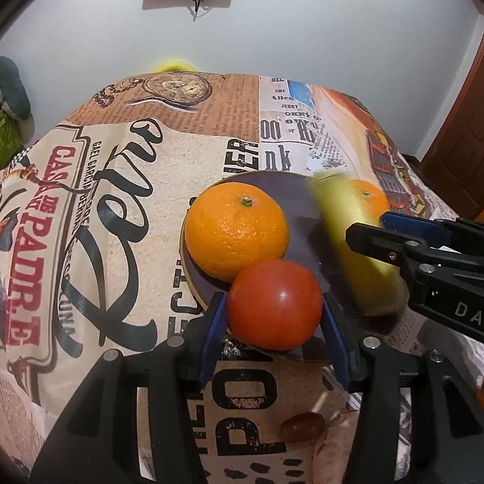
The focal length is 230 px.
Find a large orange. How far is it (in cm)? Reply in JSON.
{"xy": [236, 231], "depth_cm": 12.4}
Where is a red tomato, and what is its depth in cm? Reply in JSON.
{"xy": [274, 303], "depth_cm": 9.4}
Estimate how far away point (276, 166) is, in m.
0.270
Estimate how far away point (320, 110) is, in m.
0.378
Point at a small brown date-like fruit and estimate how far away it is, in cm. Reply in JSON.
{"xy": [302, 426], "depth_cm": 9.9}
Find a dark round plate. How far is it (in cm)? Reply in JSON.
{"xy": [274, 182], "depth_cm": 22.9}
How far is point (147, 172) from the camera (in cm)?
20.4
